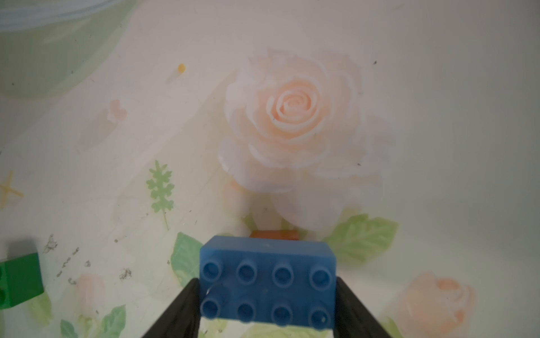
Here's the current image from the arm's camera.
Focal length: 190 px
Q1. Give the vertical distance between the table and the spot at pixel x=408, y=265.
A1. The spot at pixel x=408, y=265 is 0 millimeters above the table.

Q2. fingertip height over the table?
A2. The tool tip's height over the table is 38 millimeters.

